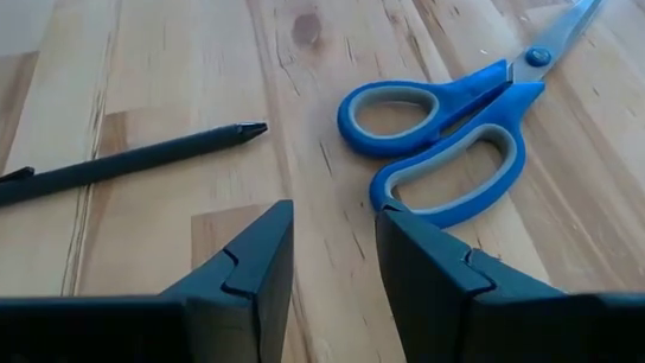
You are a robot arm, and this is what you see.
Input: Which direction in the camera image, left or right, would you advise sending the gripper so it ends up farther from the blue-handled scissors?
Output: left
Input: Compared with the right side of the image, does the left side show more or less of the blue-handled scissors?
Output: less
